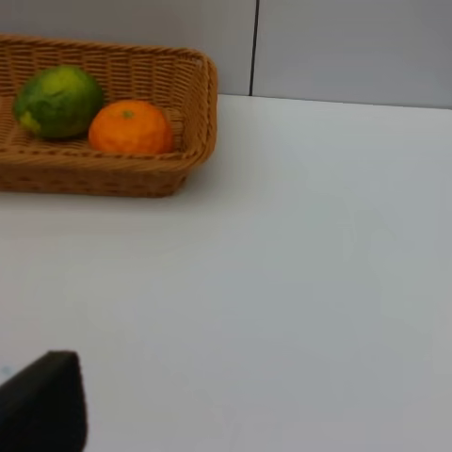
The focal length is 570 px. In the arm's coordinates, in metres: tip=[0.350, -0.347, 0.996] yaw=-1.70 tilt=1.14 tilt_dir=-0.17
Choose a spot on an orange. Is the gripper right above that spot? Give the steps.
Orange: pixel (130, 128)
Spot straight below the gripper: below the image
Error right in the image ≈ -0.118 m
Error up in the image ≈ 0.355 m
Image right, in the arm's axes = (cos(yaw), sin(yaw)) = (cos(-1.70), sin(-1.70)) = (-0.129, -0.992)
Image up, in the arm's axes = (-sin(yaw), cos(yaw)) = (0.992, -0.129)
Move = error right · image right + error up · image up = -0.118 · (-0.129, -0.992) + 0.355 · (0.992, -0.129) = (0.367, 0.071) m
Goal = tip + move = (0.350, -0.347) + (0.367, 0.071) = (0.717, -0.276) m
Distance to move = √(0.367² + 0.071²) = 0.374 m
Lined up (within 0.02 m)? 0.374 ≥ 0.02, so no
